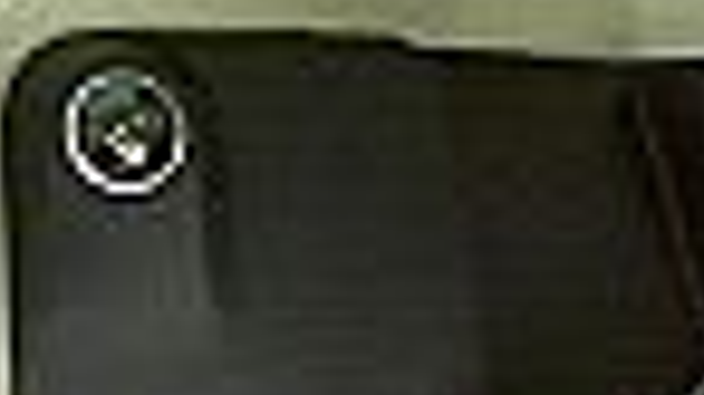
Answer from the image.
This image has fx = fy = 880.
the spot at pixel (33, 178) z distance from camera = 14.3 in
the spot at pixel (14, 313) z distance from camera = 14.0 in
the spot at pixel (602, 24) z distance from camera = 35.4 in
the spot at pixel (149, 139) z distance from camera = 14.8 in
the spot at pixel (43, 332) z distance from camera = 14.1 in
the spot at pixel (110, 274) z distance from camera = 14.6 in
